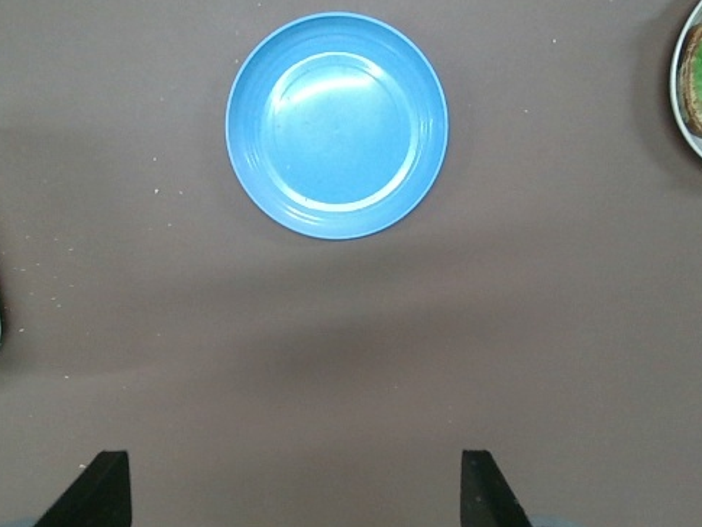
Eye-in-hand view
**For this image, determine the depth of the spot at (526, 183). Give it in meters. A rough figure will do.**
The depth is 0.54 meters.

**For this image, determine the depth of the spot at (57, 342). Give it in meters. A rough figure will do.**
The depth is 0.55 meters.

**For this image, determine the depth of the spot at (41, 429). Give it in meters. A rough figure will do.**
The depth is 0.57 meters.

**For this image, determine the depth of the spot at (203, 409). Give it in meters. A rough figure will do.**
The depth is 0.58 meters.

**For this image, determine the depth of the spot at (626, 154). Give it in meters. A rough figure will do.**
The depth is 0.54 meters.

